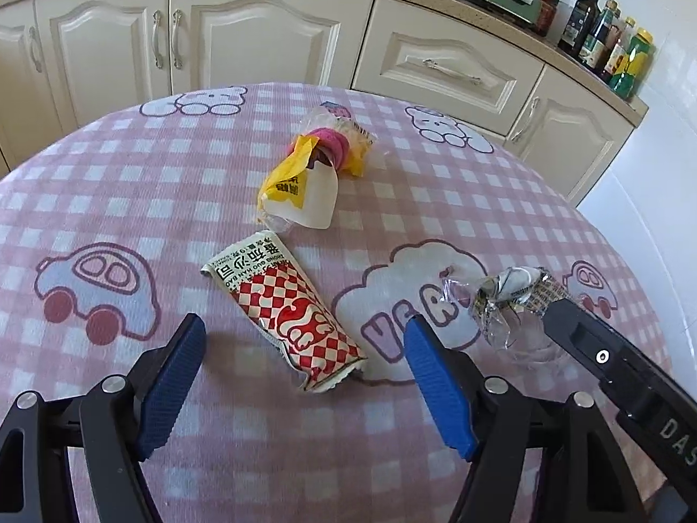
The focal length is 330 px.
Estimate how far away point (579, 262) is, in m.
0.183
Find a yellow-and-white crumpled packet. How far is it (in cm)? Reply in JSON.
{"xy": [309, 169], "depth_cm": 14.3}
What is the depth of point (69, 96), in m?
0.691
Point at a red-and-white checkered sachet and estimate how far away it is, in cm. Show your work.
Pixel: (288, 313)
Opposite edges: (262, 333), (316, 292)
Apparent span = √((316 − 262)² + (333 − 292)²) = 68 px
Real span ≈ 2.8 cm
Depth = focal length × real span ÷ apparent span = 330 × 2.8 ÷ 68 = 13.6 cm
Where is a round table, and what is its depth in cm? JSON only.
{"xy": [36, 185], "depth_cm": 15.1}
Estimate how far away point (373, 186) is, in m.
0.190
